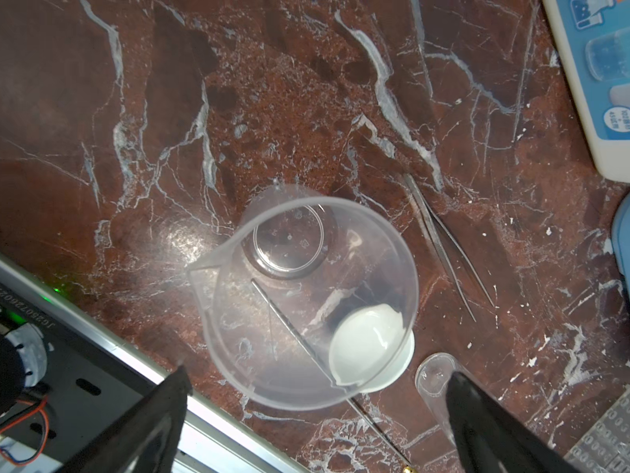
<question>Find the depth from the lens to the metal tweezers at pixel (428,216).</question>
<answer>19.9cm</answer>
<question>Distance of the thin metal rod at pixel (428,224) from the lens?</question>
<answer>20.1cm</answer>
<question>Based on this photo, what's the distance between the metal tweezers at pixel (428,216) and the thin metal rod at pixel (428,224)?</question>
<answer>0.6cm</answer>
